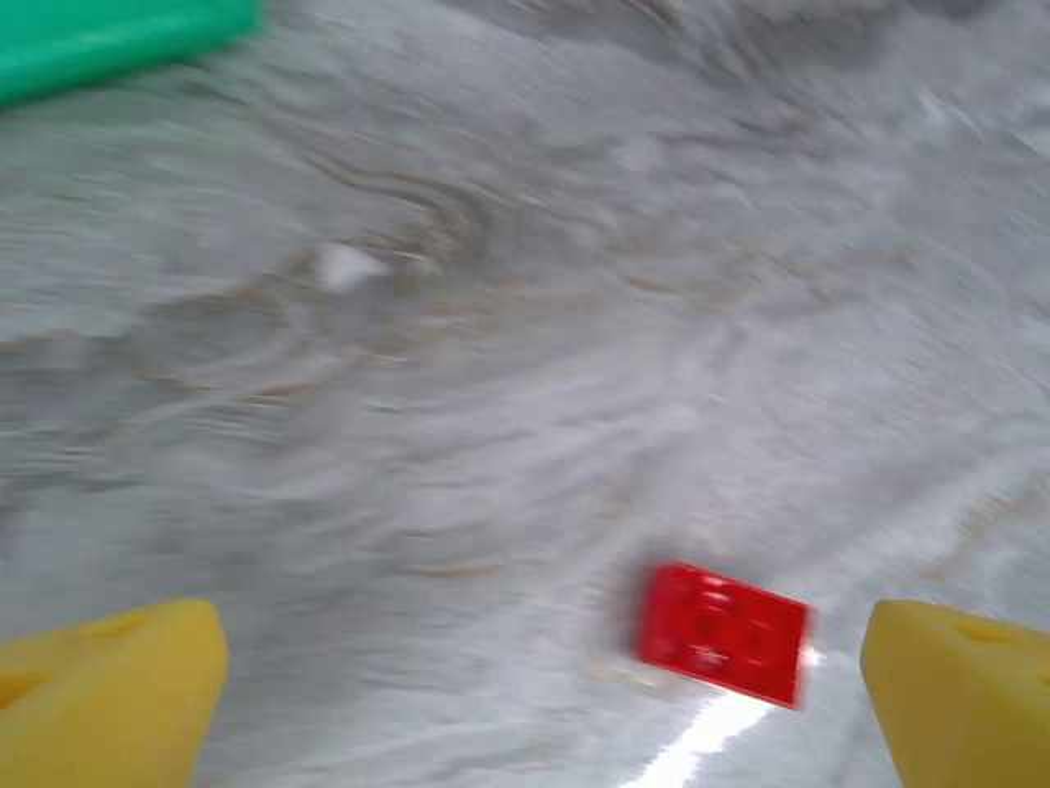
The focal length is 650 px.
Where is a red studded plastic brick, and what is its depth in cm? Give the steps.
Pixel: (719, 631)
Opposite edges: (712, 681), (743, 584)
Apparent size = √((743 - 712)² + (681 - 584)²) = 102 px
Actual size ≈ 3.1 cm
Depth = focal length · actual size / apparent size = 650 · 3.1 / 102 = 19.8 cm
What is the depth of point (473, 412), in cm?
22.4
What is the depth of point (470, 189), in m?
0.251
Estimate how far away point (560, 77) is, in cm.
27.8
